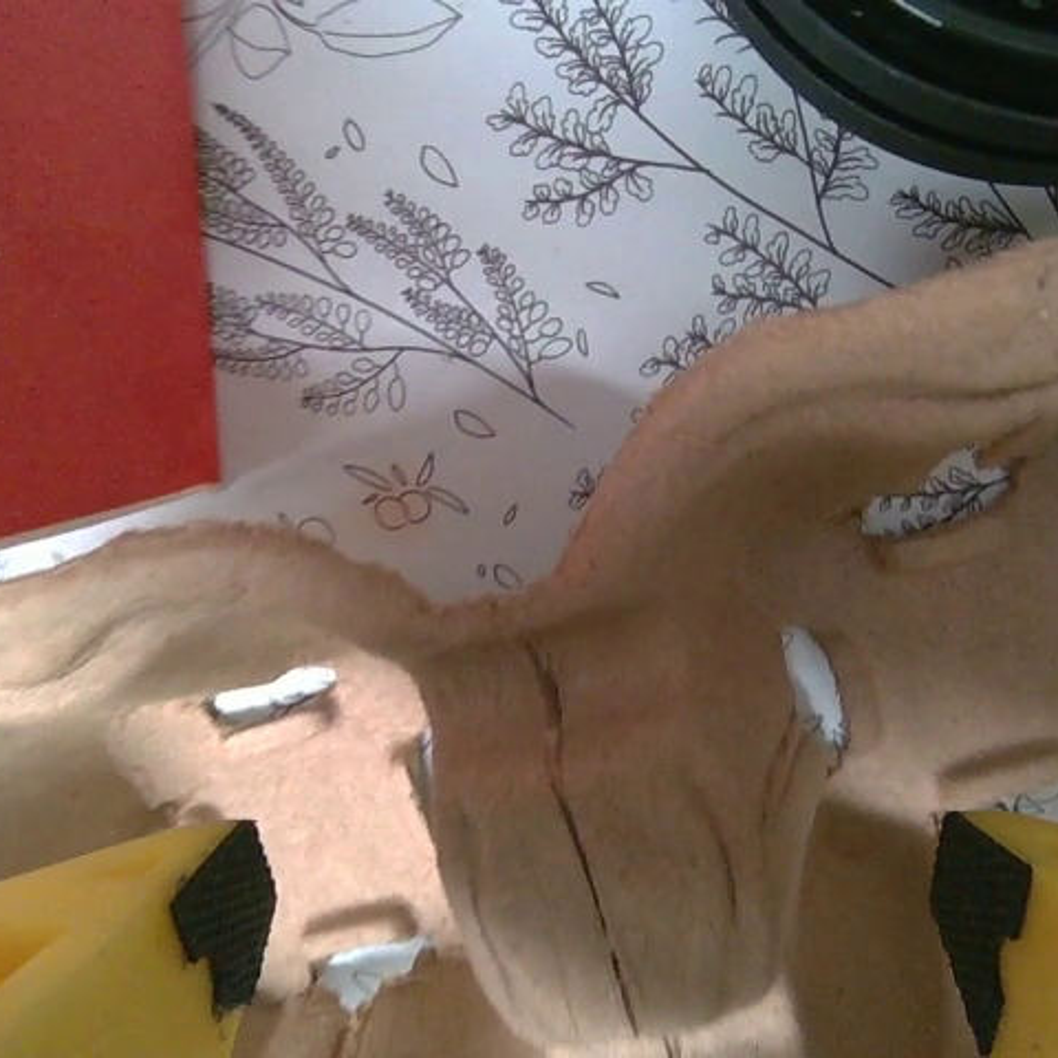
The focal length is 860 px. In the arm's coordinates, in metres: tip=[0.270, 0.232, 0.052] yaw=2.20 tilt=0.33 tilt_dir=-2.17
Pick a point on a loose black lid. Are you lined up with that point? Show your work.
Loose black lid: at (1028, 89)
Going straight down, the gripper lands at: (630, 723)
Gap right in the image ≈ 0.045 m
Gap up in the image ≈ 0.081 m
Image right, in the arm's axes = (cos(yaw), sin(yaw)) = (cos(2.20), sin(2.20)) = (-0.589, 0.808)
Image up, in the arm's axes = (-sin(yaw), cos(yaw)) = (-0.808, -0.589)
Move = gap right × image right + gap up × image up = 0.045 × (-0.589, 0.808) + 0.081 × (-0.808, -0.589) = (-0.092, -0.011) m
Goal = tip + move = (0.270, 0.232) + (-0.092, -0.011) = (0.178, 0.221) m
Distance to move = √((-0.092)² + (-0.011)²) = 0.093 m
Lined up (within 0.02 m)? 0.093 ≥ 0.02, so no
